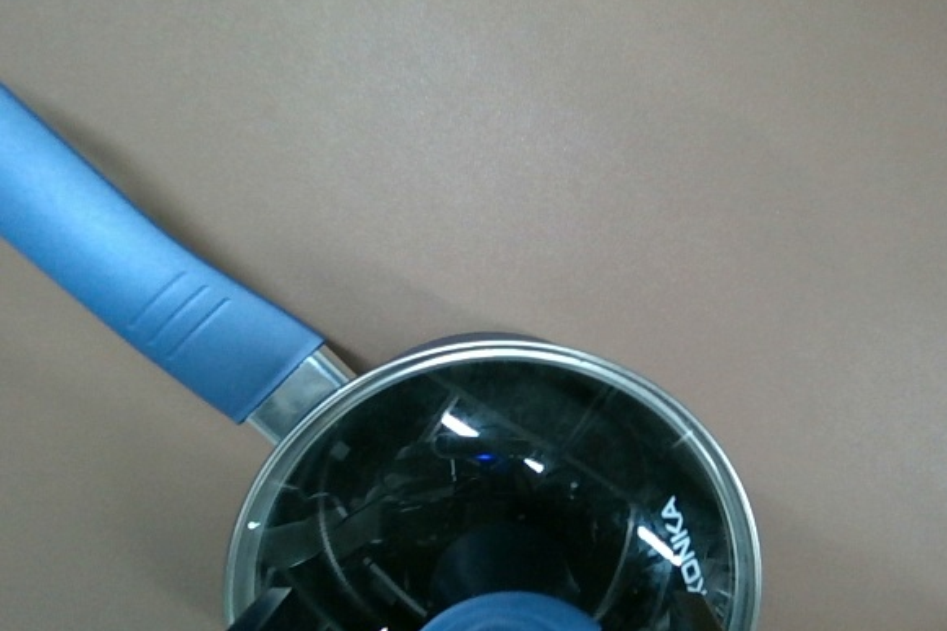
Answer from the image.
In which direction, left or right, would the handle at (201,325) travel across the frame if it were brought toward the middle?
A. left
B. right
B
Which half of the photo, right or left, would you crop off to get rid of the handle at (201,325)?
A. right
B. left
B
